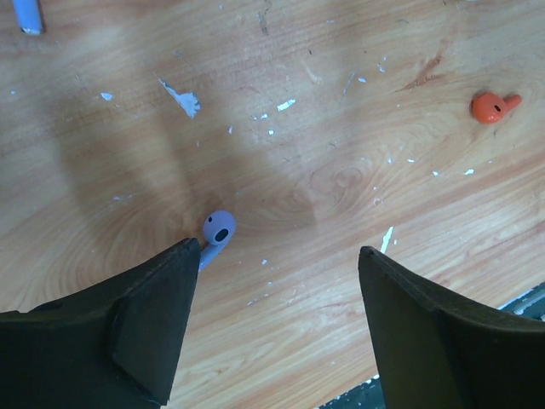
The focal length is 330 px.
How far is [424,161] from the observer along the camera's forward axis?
183 millimetres

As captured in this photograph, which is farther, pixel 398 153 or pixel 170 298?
pixel 398 153

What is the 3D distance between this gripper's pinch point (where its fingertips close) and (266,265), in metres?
0.028

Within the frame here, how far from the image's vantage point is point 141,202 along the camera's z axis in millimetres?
140

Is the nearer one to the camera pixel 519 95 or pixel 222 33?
pixel 222 33

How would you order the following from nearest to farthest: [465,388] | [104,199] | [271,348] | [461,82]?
[465,388], [104,199], [461,82], [271,348]

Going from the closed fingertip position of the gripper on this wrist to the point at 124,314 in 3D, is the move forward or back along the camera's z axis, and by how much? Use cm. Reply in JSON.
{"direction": "back", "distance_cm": 6.7}

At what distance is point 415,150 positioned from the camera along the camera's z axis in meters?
0.178

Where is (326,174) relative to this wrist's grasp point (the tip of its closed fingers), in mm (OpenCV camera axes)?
(25, -35, 16)

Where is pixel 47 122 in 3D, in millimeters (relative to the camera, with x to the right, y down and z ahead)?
(-82, -30, 117)

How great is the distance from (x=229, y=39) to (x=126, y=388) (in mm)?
120

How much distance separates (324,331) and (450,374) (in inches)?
6.02

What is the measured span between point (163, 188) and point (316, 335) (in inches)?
5.23

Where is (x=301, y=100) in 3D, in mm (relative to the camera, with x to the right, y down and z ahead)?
(11, -47, 146)

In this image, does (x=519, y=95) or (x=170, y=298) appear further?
(x=519, y=95)

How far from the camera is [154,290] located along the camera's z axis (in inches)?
3.94

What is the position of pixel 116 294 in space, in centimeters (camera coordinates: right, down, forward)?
(-4.1, 2.2, 8.5)

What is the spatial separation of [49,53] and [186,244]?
0.268 ft

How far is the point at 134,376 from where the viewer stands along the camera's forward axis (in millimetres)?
88

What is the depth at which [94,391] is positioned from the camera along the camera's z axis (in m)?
0.073

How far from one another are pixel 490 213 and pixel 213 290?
186mm

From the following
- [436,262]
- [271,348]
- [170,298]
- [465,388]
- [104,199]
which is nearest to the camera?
[465,388]

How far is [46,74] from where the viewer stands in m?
0.112

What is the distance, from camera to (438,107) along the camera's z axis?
0.563ft

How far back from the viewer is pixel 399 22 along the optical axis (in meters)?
0.147

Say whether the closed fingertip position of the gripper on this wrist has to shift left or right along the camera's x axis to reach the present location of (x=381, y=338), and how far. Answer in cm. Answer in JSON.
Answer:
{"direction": "right", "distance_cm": 3.5}

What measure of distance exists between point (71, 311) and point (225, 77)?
0.324 feet
